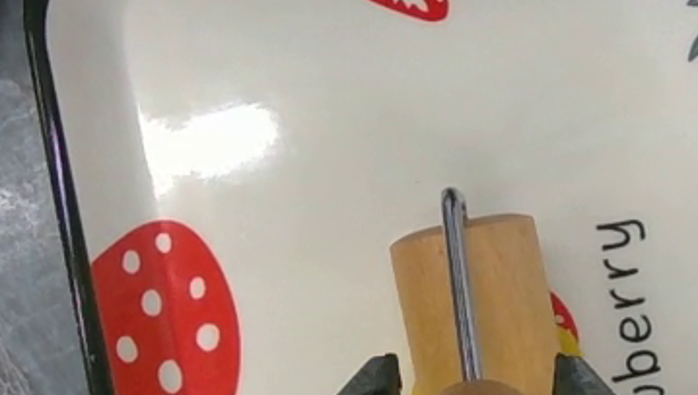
Between the surface at (372,292) and the drum located at (467,285), what's closest to the camera?
Answer: The drum located at (467,285)
Which is the far one, the surface at (638,380) or the surface at (549,370)?
Answer: The surface at (638,380)
Is the surface at (140,394) less than 20 centimeters out from the lens? Answer yes or no.
Answer: No
Taking 40 centimeters as the threshold, is the surface at (41,43) beyond it from the camera? Answer yes or no.
Answer: No
